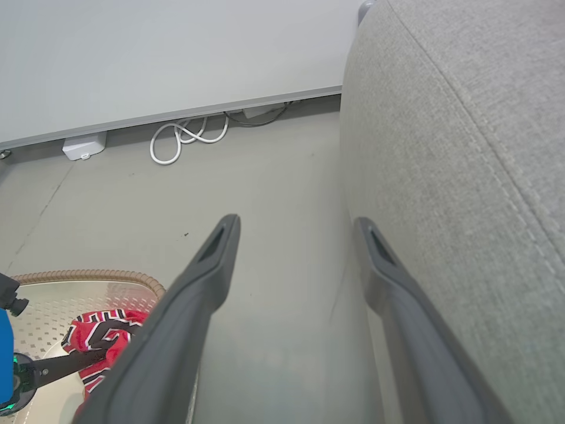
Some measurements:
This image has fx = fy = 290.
Query: how far away is pixel (381,77) from the camera in this shot
Give it in centimeters. Digits only.
Result: 22.1
Query: Looking at this photo, what's the depth of pixel (278,291) (centimeters)? Digits only.
Result: 44.7
Query: Where along the depth axis is pixel (500,69), counting from the camera (centimeters)? Digits only.
Result: 13.7
